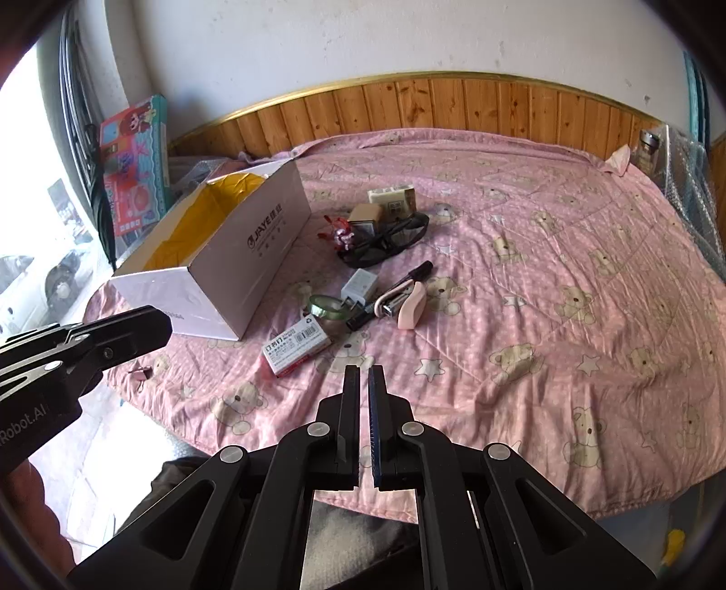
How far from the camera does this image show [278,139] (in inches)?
31.33

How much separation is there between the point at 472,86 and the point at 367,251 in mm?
599

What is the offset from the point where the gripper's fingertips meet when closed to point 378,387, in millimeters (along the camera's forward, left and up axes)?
(-28, -6, 4)

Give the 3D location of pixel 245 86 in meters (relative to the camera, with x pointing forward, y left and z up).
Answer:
(0.660, 0.373, 0.703)

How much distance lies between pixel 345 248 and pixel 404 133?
52.6 cm

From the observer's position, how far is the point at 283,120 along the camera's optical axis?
2.432 feet

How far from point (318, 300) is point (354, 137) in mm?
633

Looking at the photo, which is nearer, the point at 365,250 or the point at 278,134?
the point at 365,250

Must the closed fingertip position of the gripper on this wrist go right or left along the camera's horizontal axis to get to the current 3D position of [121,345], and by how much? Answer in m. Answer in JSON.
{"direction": "left", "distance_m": 0.104}

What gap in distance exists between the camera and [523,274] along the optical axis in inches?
12.55

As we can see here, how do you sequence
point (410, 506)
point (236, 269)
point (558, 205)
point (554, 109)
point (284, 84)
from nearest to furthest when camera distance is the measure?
point (410, 506), point (236, 269), point (558, 205), point (554, 109), point (284, 84)

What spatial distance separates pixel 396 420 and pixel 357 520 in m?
0.333

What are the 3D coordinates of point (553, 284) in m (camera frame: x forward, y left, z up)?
(0.295, -0.249, 0.021)

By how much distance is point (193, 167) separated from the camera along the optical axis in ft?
2.459

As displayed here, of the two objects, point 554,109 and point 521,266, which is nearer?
point 521,266

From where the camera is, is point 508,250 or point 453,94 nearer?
point 508,250

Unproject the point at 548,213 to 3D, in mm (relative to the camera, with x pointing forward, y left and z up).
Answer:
(398, -336, 155)

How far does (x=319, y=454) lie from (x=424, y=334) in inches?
9.19

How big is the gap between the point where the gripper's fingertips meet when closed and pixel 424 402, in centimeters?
13.2

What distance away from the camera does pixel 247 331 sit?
0.344 meters

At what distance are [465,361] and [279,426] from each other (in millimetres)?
188

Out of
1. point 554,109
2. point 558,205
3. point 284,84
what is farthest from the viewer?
point 284,84

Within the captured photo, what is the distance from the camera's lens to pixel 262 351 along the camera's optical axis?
31.2cm

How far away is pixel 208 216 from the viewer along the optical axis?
20.89 inches

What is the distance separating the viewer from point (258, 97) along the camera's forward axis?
69.2cm

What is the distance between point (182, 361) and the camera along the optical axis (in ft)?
1.051

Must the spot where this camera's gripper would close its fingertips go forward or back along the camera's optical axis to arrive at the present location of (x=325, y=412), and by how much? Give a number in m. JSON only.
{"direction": "back", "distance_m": 0.040}
